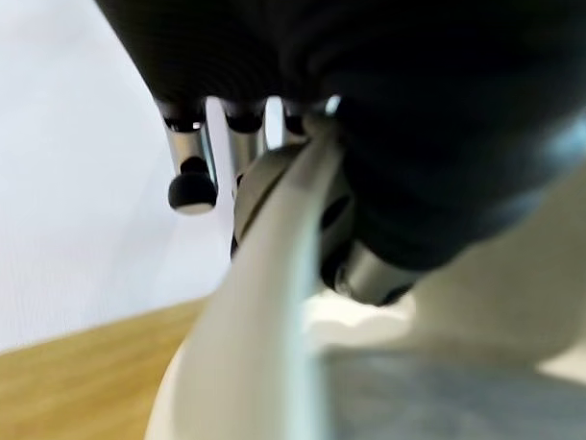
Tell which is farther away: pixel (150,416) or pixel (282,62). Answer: It would be pixel (150,416).
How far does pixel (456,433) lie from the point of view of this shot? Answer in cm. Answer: Estimated at 15.5 cm.
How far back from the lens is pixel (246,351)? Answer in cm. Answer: Somewhere near 7.0 cm.
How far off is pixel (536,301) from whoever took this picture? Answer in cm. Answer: Its depth is about 15.9 cm.
